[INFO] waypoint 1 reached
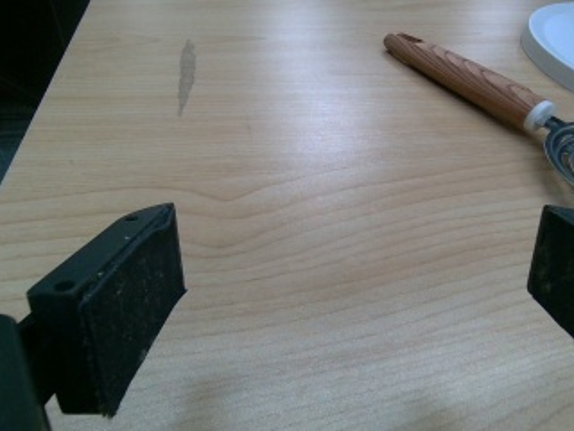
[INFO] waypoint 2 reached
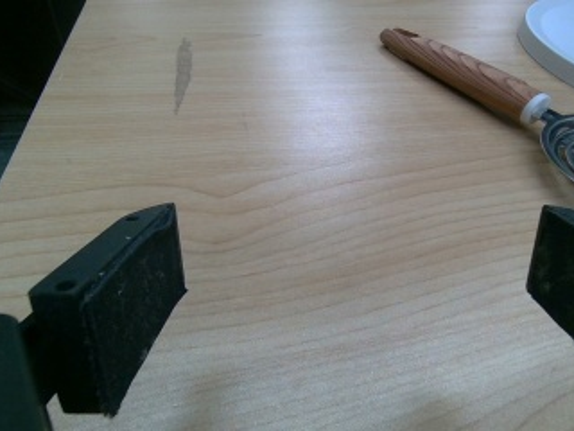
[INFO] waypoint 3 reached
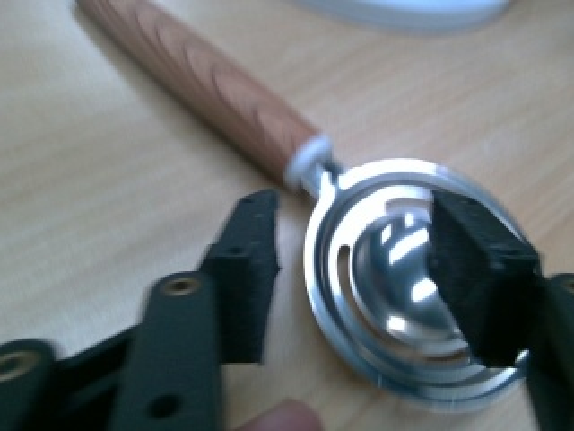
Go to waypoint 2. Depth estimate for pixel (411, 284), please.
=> roughly 14.1 centimetres
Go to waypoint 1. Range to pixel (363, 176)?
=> roughly 18.2 centimetres
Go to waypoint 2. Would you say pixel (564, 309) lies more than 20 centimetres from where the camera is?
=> no
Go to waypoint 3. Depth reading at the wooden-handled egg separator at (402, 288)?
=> roughly 10.3 centimetres
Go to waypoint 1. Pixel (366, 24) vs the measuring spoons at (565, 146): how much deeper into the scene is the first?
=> roughly 12.4 centimetres
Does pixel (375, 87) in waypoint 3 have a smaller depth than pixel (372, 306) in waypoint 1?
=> no
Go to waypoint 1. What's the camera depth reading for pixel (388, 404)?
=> roughly 11.4 centimetres
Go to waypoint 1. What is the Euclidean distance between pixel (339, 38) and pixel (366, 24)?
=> roughly 3.8 centimetres
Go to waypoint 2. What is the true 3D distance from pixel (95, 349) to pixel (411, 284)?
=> roughly 10.8 centimetres
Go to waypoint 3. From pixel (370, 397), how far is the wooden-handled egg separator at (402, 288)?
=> roughly 3.2 centimetres
